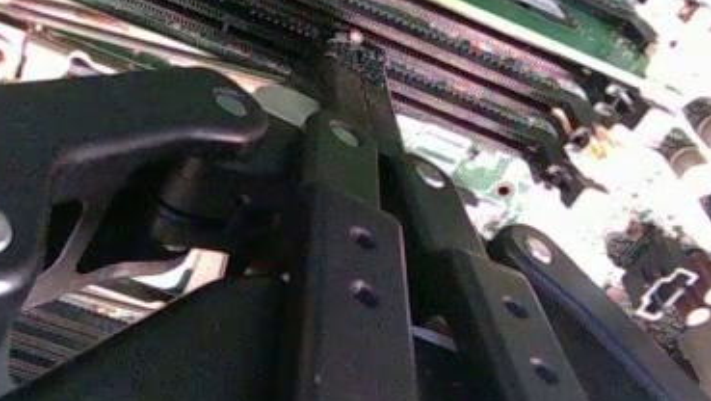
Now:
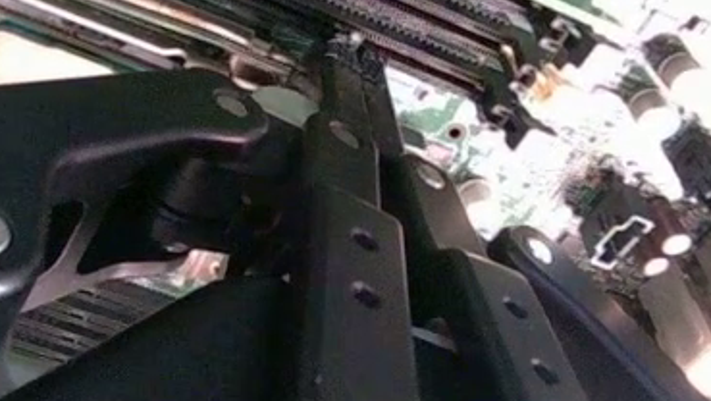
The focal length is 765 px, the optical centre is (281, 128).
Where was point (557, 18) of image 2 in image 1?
[611, 84]
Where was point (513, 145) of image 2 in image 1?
[568, 203]
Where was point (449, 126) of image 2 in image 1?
[499, 184]
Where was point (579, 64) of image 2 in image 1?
[632, 127]
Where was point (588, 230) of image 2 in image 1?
[632, 282]
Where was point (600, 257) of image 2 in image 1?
[645, 308]
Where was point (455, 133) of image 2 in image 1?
[504, 191]
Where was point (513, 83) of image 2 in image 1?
[568, 145]
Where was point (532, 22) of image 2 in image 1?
[584, 87]
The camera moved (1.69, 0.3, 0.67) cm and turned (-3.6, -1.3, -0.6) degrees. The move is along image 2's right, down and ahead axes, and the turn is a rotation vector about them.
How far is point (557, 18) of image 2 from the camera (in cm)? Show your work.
Same point in image 1: (611, 84)
Lens distortion: small
With the camera's turn undone = (611, 84) rotated by (3.6, 1.3, 0.6) degrees = (634, 38)
Disparity in x = 634 − 557 = 77 px
Pixels from centre = 634 − 281 = 353 px
Depth = (focal length × move right − pixels from centre × move ahead) ÷ disparity = (765 × 1.69 − 353 × 0.67) ÷ 77 = (1292.85 − 236.51) ÷ 77 = 1056.34 ÷ 77 = 13.7 cm
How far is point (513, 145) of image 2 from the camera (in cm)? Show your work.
Same point in image 1: (568, 203)
Lens distortion: small
With the camera's turn undone = (568, 203) rotated by (3.6, 1.3, 0.6) degrees = (586, 158)
Disparity in x = 586 − 513 = 73 px
Pixels from centre = 586 − 281 = 305 px
Depth = (focal length × move right − pixels from centre × move ahead) ÷ disparity = (765 × 1.69 − 305 × 0.67) ÷ 73 = (1292.85 − 204.35) ÷ 73 = 1088.5 ÷ 73 = 14.9 cm
